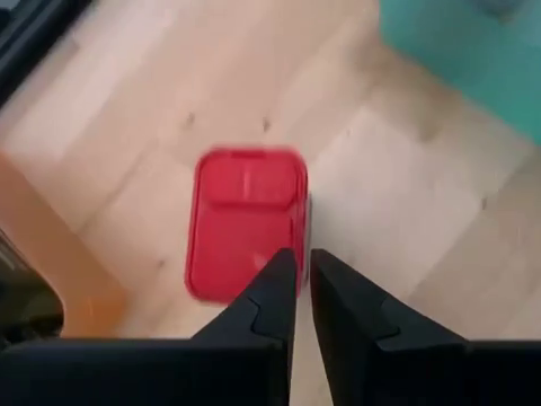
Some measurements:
The surface at (352,373) is at a depth of 0.07 meters.
The camera is separated from the surface at (312,71) by 0.24 meters.
The distance between the lens and the surface at (431,96) is 0.22 meters.
The vector from the surface at (454,182) to the surface at (352,373) has a length of 0.18 meters.
In this image, the depth of the surface at (454,182) is roughly 0.21 meters.
The camera is separated from the surface at (516,253) by 0.20 meters.
The surface at (152,270) lies at roughly 0.23 meters from the camera.
